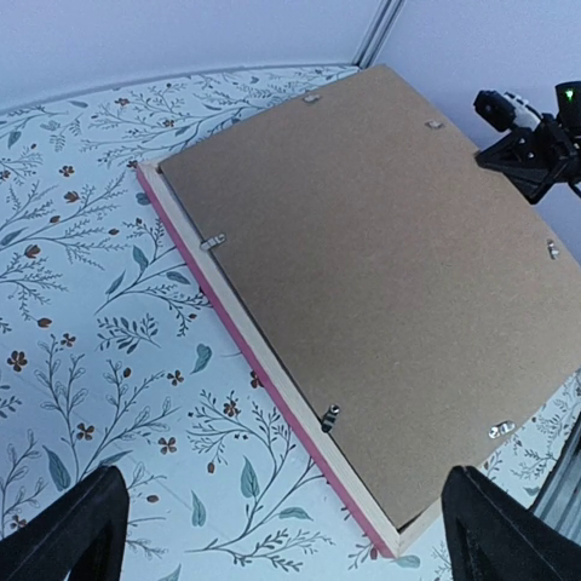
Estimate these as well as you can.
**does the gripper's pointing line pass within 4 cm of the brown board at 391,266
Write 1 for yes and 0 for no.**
0

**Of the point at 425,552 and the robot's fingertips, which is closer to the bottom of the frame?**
the point at 425,552

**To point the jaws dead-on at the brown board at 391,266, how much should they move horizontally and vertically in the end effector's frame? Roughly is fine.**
right by 9 cm, down by 5 cm

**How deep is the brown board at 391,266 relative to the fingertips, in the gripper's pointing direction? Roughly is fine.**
26 cm

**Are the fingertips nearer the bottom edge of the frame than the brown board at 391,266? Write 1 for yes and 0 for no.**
1

